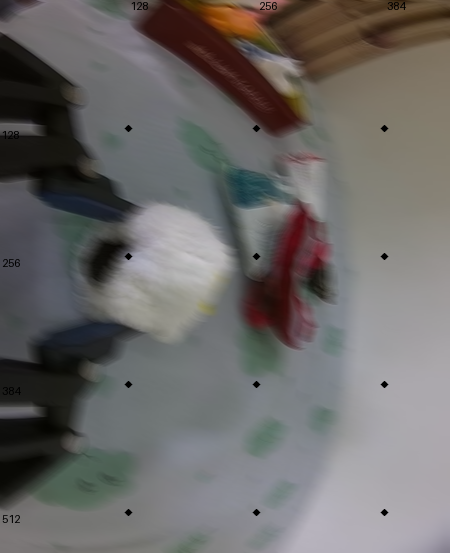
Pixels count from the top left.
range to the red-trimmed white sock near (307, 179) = 0.263 m
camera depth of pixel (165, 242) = 0.100 m
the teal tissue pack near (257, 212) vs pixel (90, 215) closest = pixel (90, 215)
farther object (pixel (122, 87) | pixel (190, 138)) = pixel (190, 138)
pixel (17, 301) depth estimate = 0.089 m
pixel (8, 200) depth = 0.086 m
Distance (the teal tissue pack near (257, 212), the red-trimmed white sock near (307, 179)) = 0.111 m
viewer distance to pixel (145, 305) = 0.096 m
